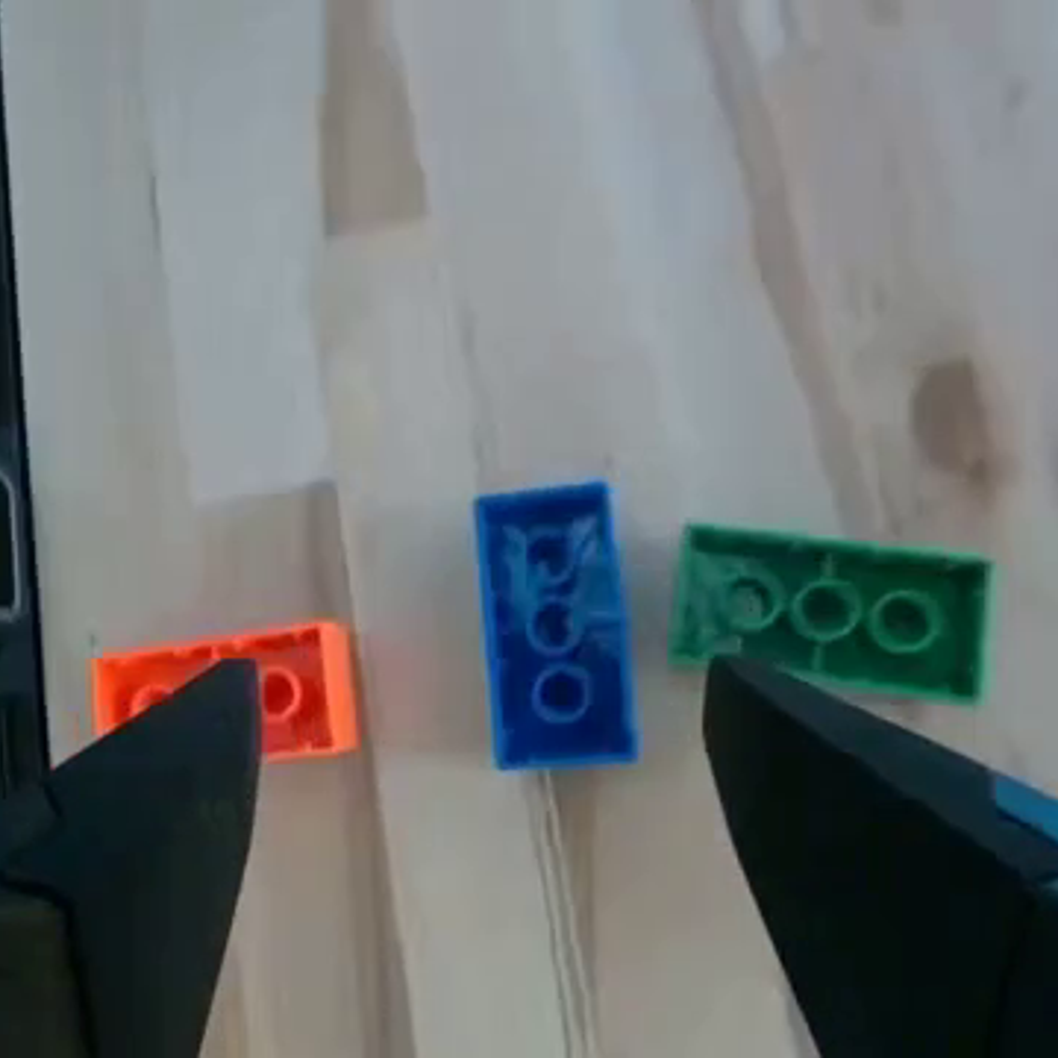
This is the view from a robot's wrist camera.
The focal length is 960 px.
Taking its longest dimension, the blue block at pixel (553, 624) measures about 6.4 cm.
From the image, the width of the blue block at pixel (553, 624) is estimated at 3.3 cm.
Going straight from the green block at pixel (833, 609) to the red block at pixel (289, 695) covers 12.9 cm.
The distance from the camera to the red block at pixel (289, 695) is 23.9 cm.
